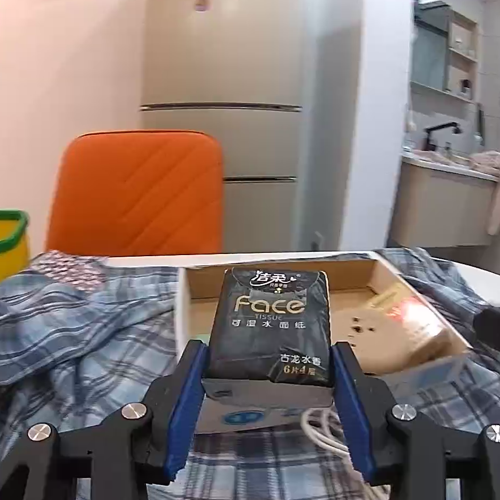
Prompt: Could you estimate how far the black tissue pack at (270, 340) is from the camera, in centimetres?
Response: 11.7

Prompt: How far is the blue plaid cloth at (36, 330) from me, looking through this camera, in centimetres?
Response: 23.0

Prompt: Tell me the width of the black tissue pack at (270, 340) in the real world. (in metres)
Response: 0.045

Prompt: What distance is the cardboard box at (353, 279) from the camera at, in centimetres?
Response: 40.3

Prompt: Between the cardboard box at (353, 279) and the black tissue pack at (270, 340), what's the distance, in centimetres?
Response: 30.6

